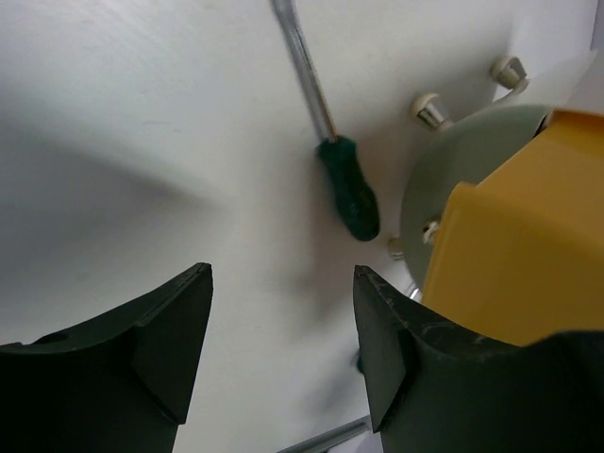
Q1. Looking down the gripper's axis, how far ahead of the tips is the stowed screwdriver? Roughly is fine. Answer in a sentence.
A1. I'd say 10 cm.

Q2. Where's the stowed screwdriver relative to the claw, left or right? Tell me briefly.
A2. The stowed screwdriver? right.

